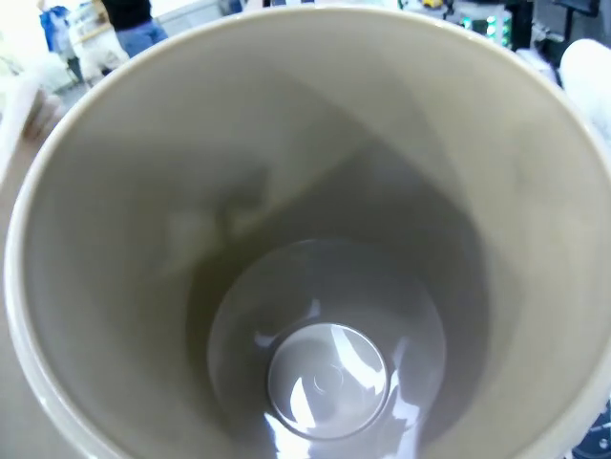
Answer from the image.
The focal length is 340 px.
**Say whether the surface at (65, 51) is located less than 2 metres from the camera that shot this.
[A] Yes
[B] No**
B

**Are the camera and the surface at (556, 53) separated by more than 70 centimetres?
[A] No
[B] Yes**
B

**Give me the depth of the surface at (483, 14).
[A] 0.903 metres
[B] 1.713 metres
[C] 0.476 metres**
B

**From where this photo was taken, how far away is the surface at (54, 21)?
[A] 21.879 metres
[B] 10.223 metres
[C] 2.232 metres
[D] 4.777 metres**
C

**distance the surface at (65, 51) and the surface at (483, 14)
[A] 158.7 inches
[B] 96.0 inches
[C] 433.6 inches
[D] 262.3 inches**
A

